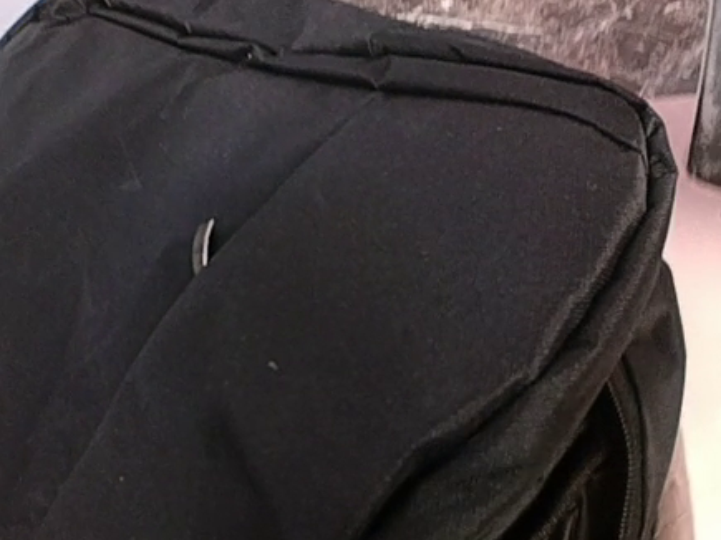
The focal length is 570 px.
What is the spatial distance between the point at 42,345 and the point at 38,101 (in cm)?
13.6

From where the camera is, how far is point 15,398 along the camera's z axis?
19.0 cm

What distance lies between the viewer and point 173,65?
0.765 feet

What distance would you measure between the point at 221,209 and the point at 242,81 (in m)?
0.06

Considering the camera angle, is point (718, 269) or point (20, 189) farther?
point (20, 189)

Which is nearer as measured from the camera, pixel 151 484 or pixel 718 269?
pixel 151 484

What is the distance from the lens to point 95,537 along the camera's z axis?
0.476 ft

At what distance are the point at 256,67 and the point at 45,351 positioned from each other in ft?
0.45

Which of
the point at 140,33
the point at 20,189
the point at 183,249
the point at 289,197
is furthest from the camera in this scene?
the point at 140,33

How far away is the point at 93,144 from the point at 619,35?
0.28 metres

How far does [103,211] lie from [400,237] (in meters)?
0.13

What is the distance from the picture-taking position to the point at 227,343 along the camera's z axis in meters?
0.15

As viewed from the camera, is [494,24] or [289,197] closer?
[289,197]

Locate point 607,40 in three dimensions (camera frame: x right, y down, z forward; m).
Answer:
(0.137, -0.128, 0.278)

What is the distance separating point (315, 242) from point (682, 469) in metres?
0.13

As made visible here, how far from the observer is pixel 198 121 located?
0.21 meters

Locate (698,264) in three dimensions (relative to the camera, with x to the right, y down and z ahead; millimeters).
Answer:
(120, -4, 178)

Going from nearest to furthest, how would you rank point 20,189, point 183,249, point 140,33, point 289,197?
point 289,197, point 183,249, point 20,189, point 140,33

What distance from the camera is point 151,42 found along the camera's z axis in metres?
0.25

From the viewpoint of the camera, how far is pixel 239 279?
0.16 m

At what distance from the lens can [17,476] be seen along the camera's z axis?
17.8cm

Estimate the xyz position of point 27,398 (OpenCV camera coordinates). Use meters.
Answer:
(-0.128, 0.048, 0.189)

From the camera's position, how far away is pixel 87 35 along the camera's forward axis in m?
0.27
